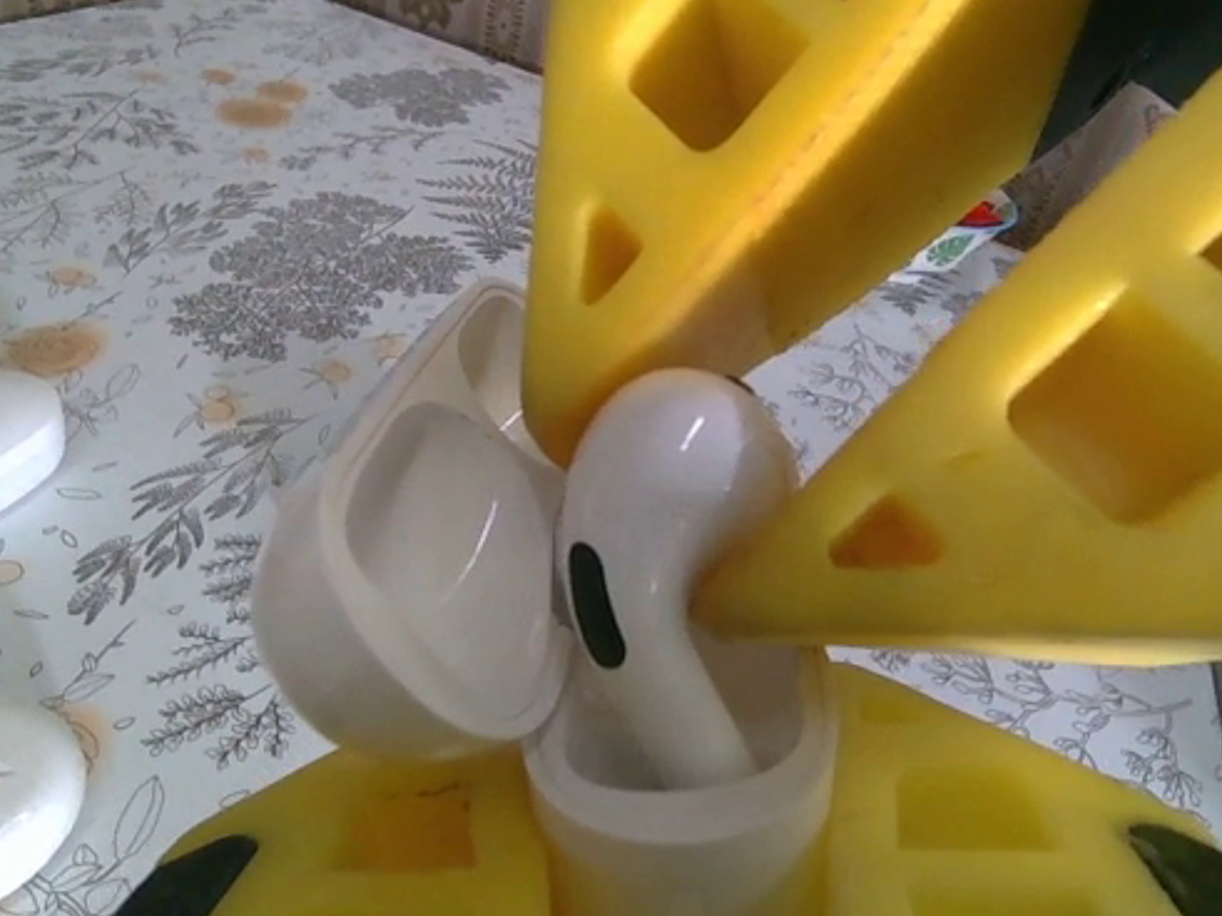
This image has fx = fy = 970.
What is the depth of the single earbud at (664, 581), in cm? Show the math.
Real size ≈ 2.5 cm
Opposite edges: (641, 752), (693, 372)
Size in pixels = √((693 - 641)² + (752 - 372)²) = 384 px
Depth = focal length × real size / size in pixels = 970 × 2.5 / 384 = 6.3 cm
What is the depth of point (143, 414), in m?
0.338
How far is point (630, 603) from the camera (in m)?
0.060
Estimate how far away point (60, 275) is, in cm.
39.1
